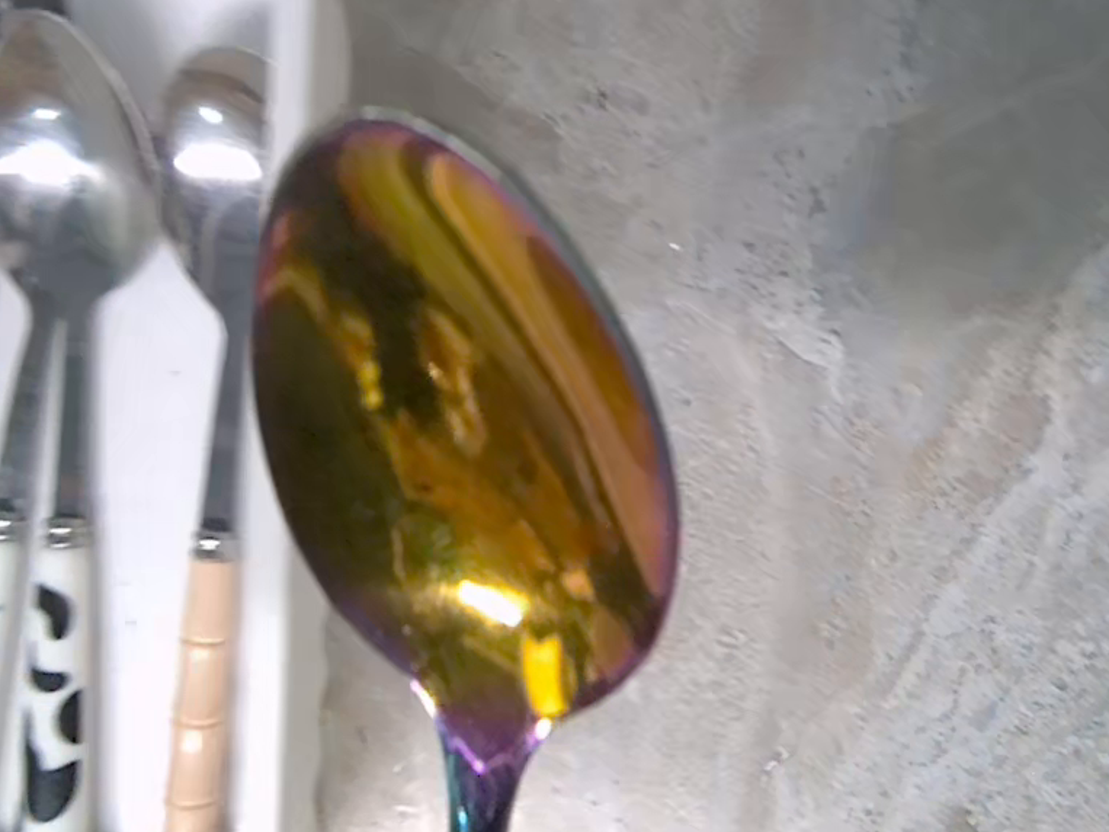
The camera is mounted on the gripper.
If a photographer sorted just the iridescent spoon at (457, 410) and the beige-handled spoon at (215, 137) into near and far layers, would the iridescent spoon at (457, 410) go in the background or the foreground?

the foreground

Picture a shutter sliding down over the image from the top. Which gets covered first: the beige-handled spoon at (215, 137) or the iridescent spoon at (457, 410)?

the beige-handled spoon

If the iridescent spoon at (457, 410) were put where the beige-handled spoon at (215, 137) is and the beige-handled spoon at (215, 137) where the iridescent spoon at (457, 410) is, would the beige-handled spoon at (215, 137) be moving toward the camera?

yes

To check whether a tray fits between them, you run a ruler from the iridescent spoon at (457, 410) toward the beige-handled spoon at (215, 137). Which way in the picture does it point, right or left?

left

Which half of a mirrored copy of this photo contains the beige-handled spoon at (215, 137), left or right?

right

